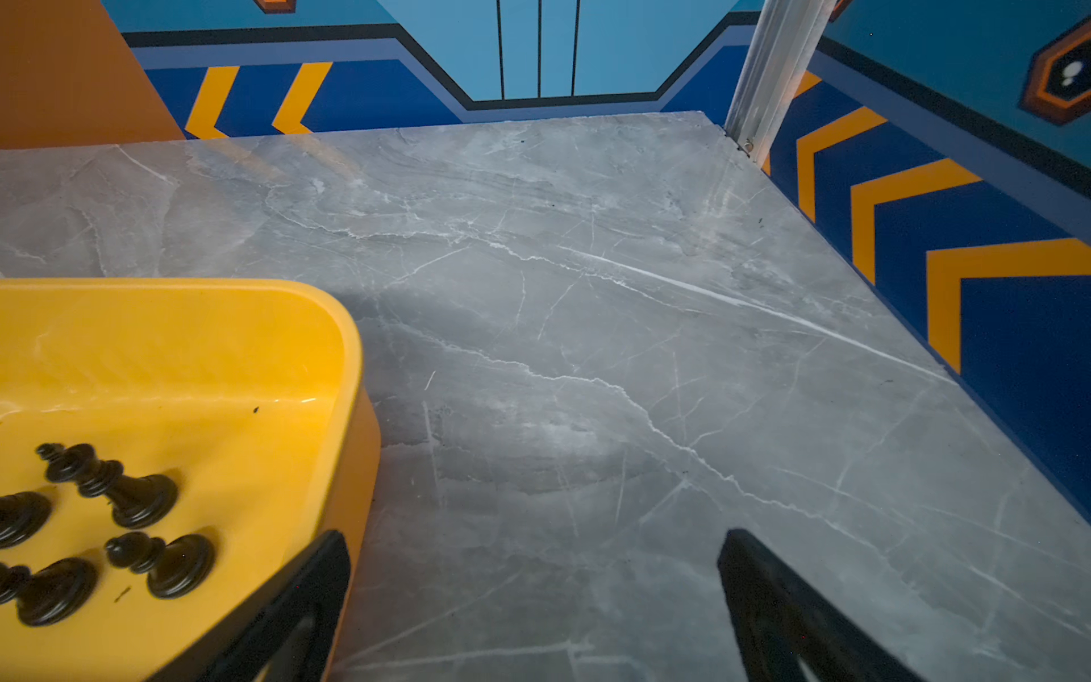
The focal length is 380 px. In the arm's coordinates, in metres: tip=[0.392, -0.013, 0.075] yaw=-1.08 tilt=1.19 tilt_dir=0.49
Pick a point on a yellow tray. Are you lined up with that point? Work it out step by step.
Yellow tray: pixel (202, 377)
Where the gripper would land if lowered vertically: (530, 596)
Error right in the image ≈ -0.157 m
Error up in the image ≈ 0.083 m
Image right, in the arm's axes = (cos(yaw), sin(yaw)) = (cos(-1.08), sin(-1.08)) = (0.471, -0.882)
Image up, in the arm's axes = (-sin(yaw), cos(yaw)) = (0.882, 0.471)
Move = error right · image right + error up · image up = -0.157 · (0.471, -0.882) + 0.083 · (0.882, 0.471) = (-0.001, 0.178) m
Goal = tip + move = (0.392, -0.013) + (-0.001, 0.178) = (0.391, 0.165) m
Length of the move = √((-0.001)² + 0.178²) = 0.178 m
Lined up (within 0.02 m)? 0.178 ≥ 0.02, so no
